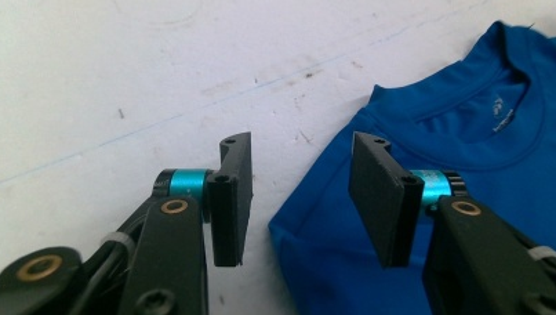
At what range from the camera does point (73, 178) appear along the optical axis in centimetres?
11.1

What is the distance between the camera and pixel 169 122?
0.132 metres

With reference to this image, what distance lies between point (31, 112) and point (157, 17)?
85 mm

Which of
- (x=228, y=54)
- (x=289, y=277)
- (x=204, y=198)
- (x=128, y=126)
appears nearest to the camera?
(x=204, y=198)

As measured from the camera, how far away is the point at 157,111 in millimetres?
135

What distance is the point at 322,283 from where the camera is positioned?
10.8 centimetres

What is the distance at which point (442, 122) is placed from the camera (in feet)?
0.525

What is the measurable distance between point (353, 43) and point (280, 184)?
0.381 feet

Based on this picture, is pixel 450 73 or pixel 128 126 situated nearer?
pixel 128 126

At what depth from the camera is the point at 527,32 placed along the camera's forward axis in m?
0.197

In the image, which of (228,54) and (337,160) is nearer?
(337,160)

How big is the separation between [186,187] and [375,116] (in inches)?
3.76

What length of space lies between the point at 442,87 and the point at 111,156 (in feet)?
0.579

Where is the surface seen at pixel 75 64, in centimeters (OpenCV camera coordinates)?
(-9.7, -4.5, 14.0)

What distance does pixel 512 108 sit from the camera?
0.175 metres

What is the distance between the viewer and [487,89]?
179 millimetres

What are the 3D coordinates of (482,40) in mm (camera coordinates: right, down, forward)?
(136, -78, 198)

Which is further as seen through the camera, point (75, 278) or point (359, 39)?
point (359, 39)

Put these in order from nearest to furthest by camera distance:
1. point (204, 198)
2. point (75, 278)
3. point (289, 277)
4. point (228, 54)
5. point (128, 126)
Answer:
point (75, 278) → point (204, 198) → point (289, 277) → point (128, 126) → point (228, 54)

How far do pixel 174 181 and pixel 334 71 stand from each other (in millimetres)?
124

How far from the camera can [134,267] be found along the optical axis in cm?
5.1

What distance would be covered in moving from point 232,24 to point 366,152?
128 mm

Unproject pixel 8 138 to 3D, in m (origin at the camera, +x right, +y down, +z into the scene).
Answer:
(-0.105, -0.007, 0.115)
